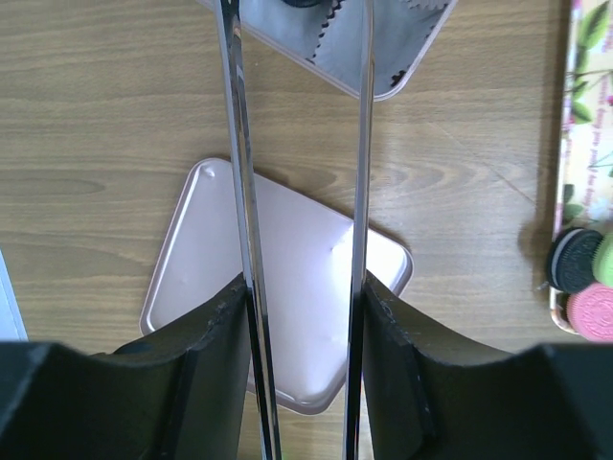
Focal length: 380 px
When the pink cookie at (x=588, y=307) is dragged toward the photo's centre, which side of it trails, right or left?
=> Right
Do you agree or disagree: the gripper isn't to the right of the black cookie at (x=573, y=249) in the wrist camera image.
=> Agree
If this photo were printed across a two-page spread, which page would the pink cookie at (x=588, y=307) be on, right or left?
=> Right
